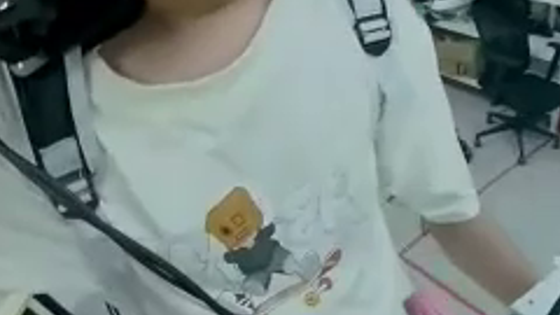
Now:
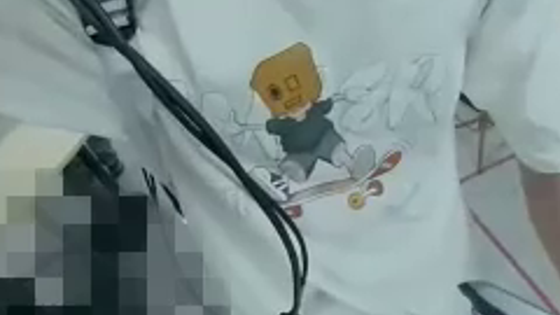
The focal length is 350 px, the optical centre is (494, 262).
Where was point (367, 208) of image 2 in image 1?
[323, 303]
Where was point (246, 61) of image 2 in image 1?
[198, 213]
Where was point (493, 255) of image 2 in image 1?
[454, 306]
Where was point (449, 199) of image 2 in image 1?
[392, 278]
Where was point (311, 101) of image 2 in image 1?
[256, 229]
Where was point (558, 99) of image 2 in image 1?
[454, 167]
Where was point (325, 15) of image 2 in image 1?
[252, 159]
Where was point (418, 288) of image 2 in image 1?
out of view
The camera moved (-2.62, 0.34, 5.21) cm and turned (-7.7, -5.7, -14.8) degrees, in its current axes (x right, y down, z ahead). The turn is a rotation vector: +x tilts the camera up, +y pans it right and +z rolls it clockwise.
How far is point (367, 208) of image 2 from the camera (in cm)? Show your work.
Same point in image 1: (323, 303)
Lens distortion: too large to triangulate
Depth by eye: about 31.5 cm
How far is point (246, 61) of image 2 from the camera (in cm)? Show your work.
Same point in image 1: (198, 213)
Lens distortion: too large to triangulate
Depth by eye: about 17.1 cm
